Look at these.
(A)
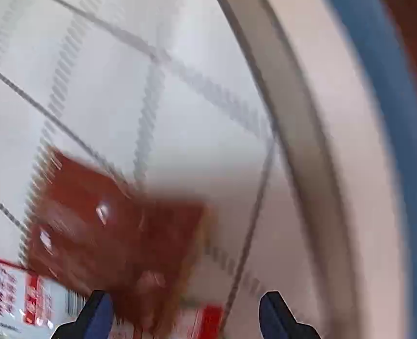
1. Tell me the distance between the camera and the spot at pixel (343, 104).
~4.4 inches.
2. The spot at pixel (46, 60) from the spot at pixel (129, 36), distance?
~2.0 inches.
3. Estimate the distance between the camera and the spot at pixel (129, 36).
~5.6 inches.
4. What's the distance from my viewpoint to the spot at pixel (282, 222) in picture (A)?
~4.4 inches.
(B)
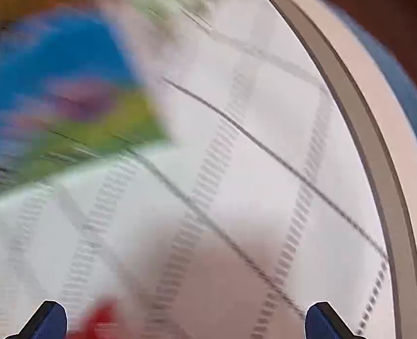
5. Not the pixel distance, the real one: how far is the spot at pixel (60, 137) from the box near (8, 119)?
~1.3 inches.
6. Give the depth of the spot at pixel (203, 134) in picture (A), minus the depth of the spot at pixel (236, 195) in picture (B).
-2.1 inches.
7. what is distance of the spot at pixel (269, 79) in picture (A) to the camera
~4.8 inches.
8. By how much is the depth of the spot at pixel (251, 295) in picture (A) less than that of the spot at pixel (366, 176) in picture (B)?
2.3 inches.
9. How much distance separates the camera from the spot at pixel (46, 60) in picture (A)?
~5.7 inches.
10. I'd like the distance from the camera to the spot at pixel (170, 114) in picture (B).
~8.1 inches.
